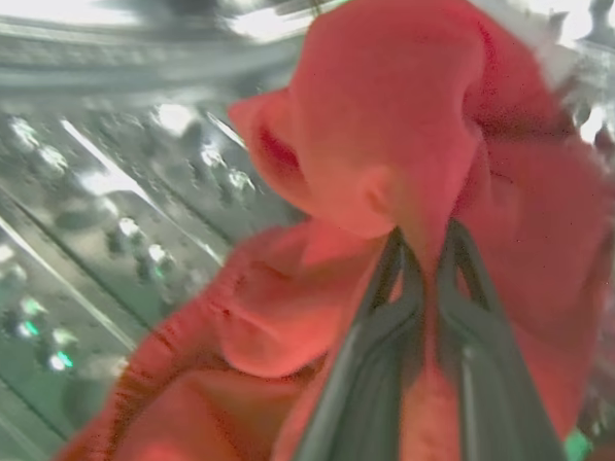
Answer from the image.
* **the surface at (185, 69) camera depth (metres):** 0.265
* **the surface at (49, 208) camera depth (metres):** 0.241
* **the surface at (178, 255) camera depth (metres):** 0.237
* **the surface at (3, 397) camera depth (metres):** 0.212
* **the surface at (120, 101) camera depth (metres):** 0.261
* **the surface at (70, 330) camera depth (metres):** 0.224
